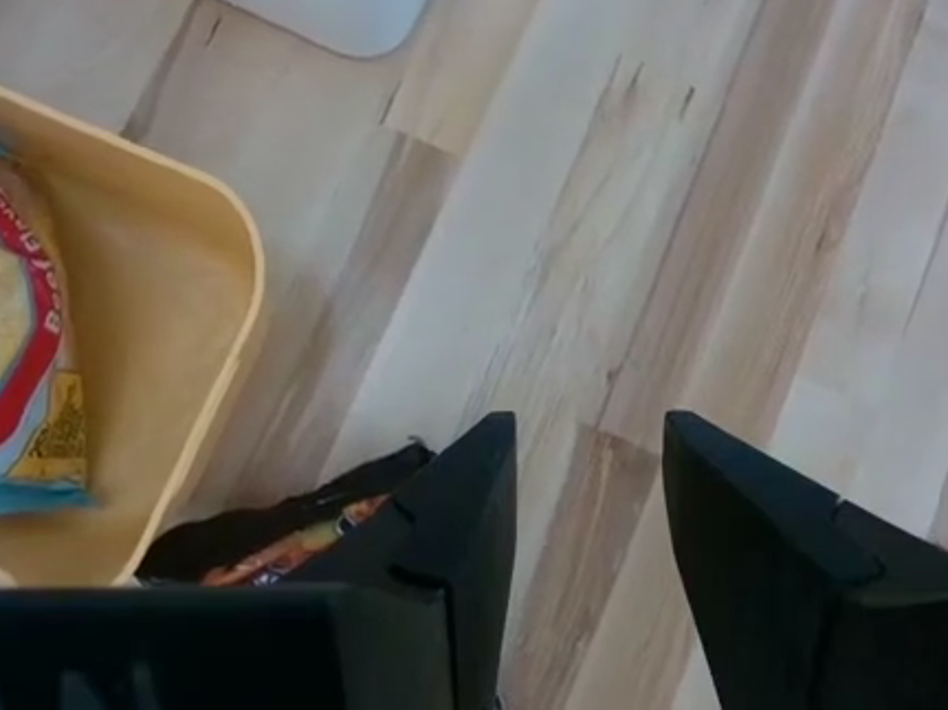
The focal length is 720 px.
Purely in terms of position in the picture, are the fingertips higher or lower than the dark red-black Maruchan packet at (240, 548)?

Higher.

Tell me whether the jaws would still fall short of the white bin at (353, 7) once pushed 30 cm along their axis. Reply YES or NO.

NO.

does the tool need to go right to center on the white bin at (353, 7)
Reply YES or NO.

NO.

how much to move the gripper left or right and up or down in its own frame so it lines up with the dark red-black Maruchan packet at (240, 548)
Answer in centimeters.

Left by 10.9 cm / down by 10.3 cm.

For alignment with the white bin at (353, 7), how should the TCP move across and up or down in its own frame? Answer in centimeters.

Left by 7.4 cm / up by 7.5 cm.

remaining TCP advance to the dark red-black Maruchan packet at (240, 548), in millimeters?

108 mm.

